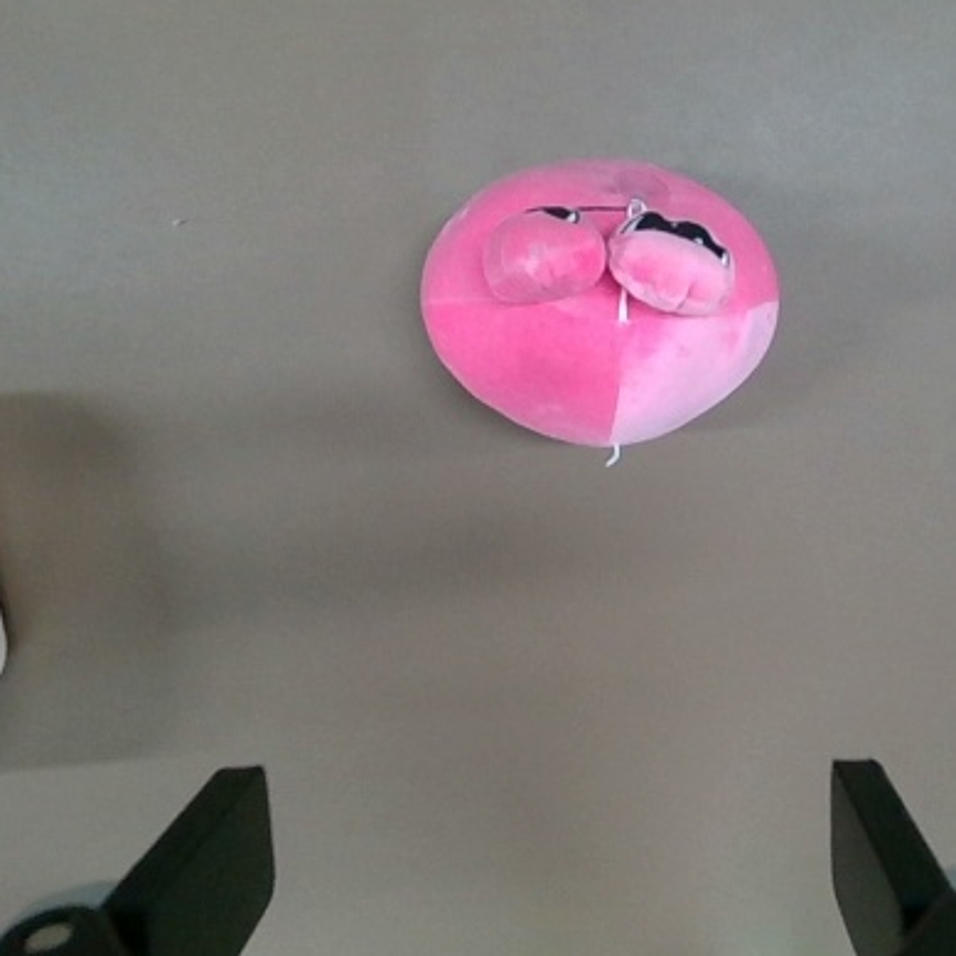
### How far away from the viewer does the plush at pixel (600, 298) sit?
The distance between the lens and the plush at pixel (600, 298) is 430 millimetres.

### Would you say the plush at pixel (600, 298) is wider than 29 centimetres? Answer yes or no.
no

